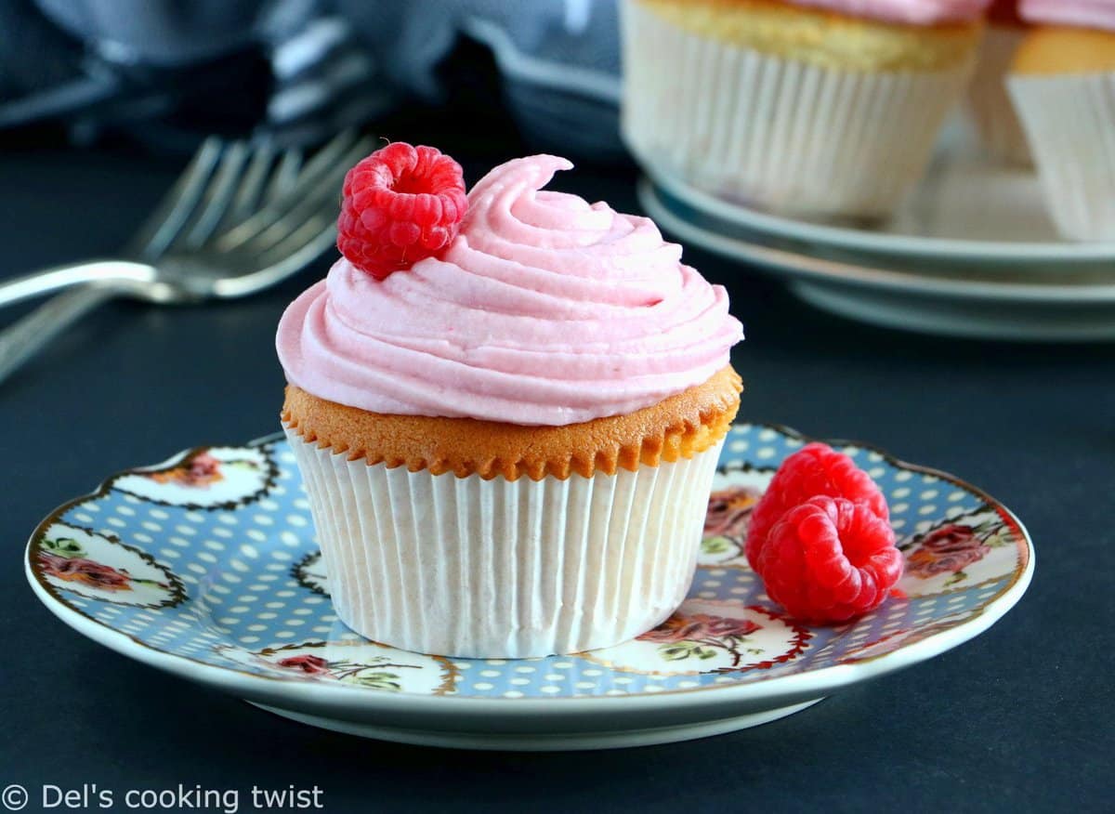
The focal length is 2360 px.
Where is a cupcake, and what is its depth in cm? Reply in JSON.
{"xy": [504, 412], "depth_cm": 34.8}
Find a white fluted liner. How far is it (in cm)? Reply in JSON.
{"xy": [504, 553], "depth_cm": 36.2}
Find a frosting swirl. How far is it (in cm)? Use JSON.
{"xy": [514, 316], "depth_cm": 35.2}
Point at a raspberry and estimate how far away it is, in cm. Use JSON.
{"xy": [830, 559], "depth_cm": 36.0}
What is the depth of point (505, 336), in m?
0.351
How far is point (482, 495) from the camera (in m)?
0.356
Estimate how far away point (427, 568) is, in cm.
36.4
